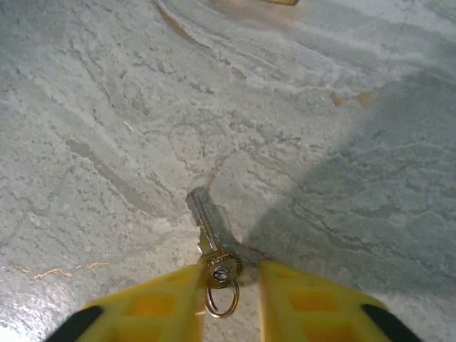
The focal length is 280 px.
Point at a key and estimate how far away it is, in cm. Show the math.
Position in the image: (221, 260)
Edge pixels: (189, 193), (229, 284)
Span in pixels = √((229 − 189)² + (284 − 193)²) = 99 px
Physical span ≈ 3.4 cm
Distance = focal length × physical span ÷ span in pixels = 280 × 3.4 ÷ 99 = 9.6 cm
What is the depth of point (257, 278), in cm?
9.5
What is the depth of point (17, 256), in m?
0.116
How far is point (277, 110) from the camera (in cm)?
8.8
